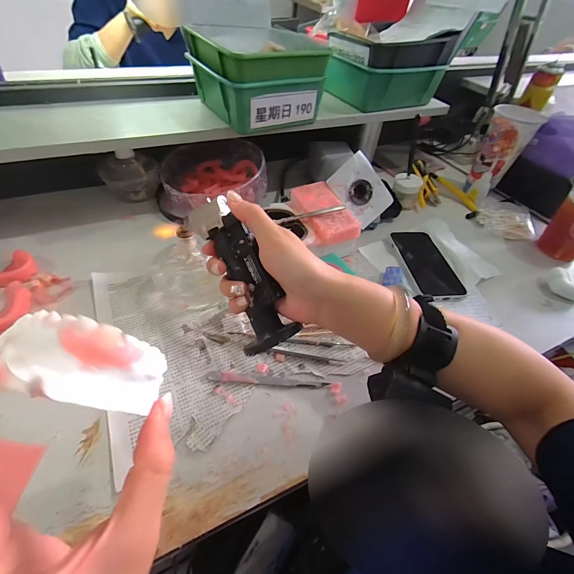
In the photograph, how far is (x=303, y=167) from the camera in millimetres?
648

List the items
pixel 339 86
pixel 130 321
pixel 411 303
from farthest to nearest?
pixel 339 86 > pixel 130 321 > pixel 411 303

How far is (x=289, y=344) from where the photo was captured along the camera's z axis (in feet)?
1.212

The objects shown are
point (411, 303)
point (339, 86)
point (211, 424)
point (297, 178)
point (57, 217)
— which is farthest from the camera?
point (297, 178)

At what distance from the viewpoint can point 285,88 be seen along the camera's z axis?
420 mm

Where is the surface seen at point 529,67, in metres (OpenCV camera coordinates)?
(0.532, -0.480, 0.663)

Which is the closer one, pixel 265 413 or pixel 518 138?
pixel 265 413

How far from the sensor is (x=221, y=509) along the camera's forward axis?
25.8cm

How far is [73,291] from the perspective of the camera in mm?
393

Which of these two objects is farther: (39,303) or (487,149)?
(487,149)

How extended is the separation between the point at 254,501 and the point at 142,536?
0.152m

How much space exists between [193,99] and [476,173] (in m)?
0.581

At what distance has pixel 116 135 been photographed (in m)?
0.413

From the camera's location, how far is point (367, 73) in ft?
1.648

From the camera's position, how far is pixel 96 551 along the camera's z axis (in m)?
0.120

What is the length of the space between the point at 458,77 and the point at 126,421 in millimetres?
1092

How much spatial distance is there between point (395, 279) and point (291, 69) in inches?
12.55

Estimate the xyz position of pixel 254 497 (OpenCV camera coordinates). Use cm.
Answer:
(-2.9, 18.3, 26.4)

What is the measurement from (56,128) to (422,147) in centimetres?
82.0

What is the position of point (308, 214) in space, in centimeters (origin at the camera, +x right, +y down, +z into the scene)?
(3.2, -10.6, 44.5)

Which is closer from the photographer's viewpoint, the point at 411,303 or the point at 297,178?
the point at 411,303

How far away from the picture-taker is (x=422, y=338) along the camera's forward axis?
0.264 m

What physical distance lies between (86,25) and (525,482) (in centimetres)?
139.7
